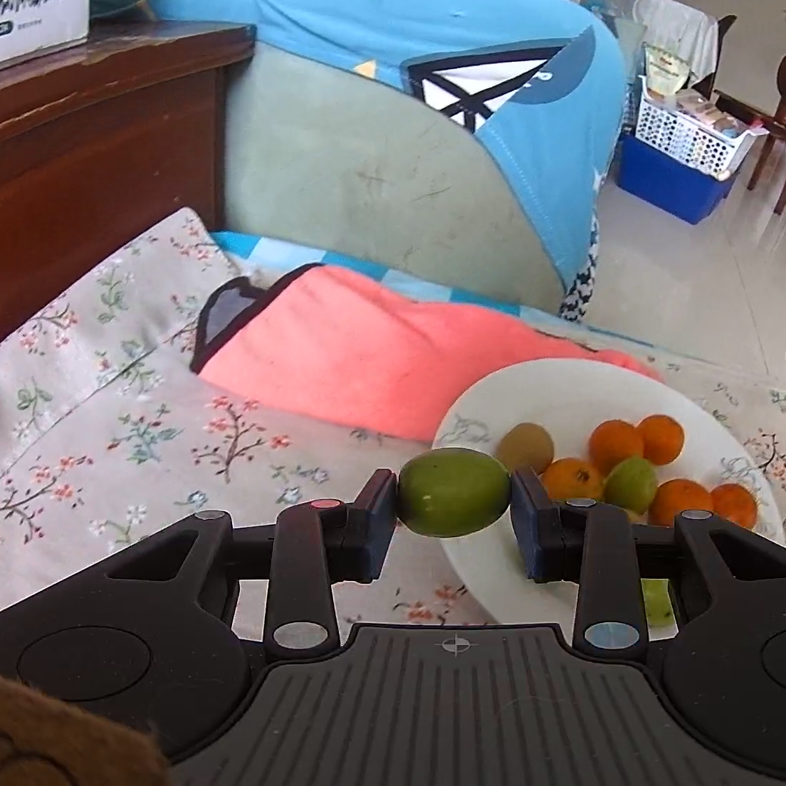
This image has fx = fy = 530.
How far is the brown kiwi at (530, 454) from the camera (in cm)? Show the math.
Real size ~ 2.7 cm
Edges: (508, 431), (545, 469)
Size in pixels = sqrt((545 - 508)**2 + (469 - 431)**2) = 53 px
Depth = focal length * real size / size in pixels = 530 * 2.7 / 53 = 27.0 cm
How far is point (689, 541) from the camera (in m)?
0.084
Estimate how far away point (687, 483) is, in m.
0.251
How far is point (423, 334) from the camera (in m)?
0.325
